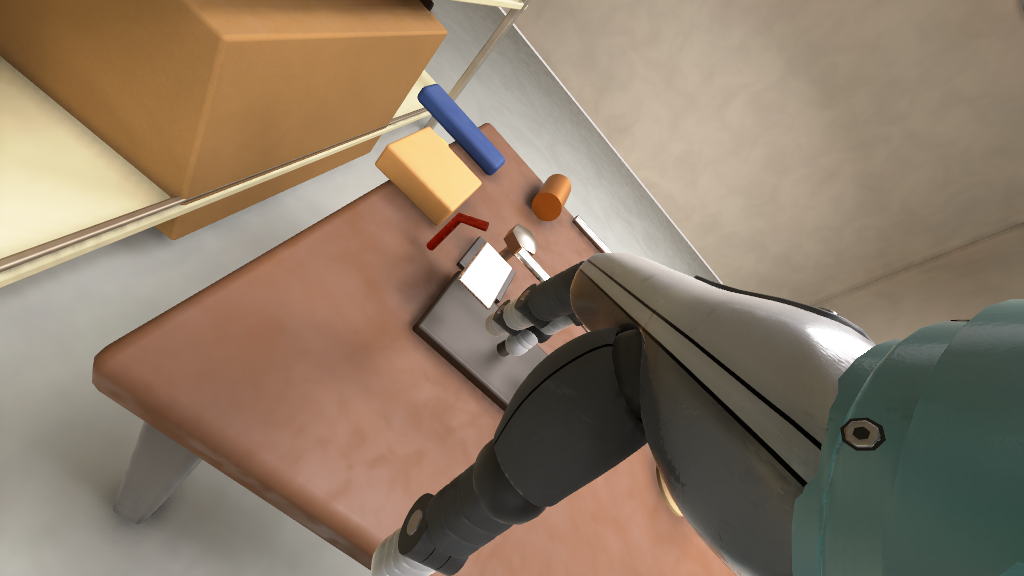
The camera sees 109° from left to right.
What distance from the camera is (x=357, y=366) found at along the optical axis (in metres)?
0.30

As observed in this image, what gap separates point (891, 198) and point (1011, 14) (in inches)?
66.16

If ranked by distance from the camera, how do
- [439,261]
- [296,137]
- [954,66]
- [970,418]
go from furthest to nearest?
[954,66] > [296,137] > [439,261] > [970,418]

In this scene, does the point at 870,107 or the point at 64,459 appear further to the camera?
the point at 870,107

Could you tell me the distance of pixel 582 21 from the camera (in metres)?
4.13

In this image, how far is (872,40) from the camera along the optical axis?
355.9 cm

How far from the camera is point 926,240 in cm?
433.2

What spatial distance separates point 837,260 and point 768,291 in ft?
2.73

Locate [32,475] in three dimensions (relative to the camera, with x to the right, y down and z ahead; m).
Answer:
(-0.790, 0.309, 0.611)

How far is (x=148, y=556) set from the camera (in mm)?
652

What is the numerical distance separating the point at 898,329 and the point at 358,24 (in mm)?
5769

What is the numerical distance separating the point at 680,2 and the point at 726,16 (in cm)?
48.2

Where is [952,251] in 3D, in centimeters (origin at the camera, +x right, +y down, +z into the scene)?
(510.4, -42.3, 429.6)

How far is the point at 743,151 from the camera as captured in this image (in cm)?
436.9

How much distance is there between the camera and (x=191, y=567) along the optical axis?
67.9 cm

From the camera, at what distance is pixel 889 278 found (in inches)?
181.47

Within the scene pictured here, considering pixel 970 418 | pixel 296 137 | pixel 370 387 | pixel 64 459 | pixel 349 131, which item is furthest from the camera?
pixel 349 131

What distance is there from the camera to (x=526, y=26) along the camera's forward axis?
14.125ft

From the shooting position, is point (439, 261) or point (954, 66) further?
point (954, 66)

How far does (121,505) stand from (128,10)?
76.0 cm

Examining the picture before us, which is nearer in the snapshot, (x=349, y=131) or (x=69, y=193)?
(x=69, y=193)

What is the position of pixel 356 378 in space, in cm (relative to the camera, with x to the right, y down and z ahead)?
(-12.3, 7.2, 29.3)

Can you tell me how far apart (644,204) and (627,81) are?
1.43 m
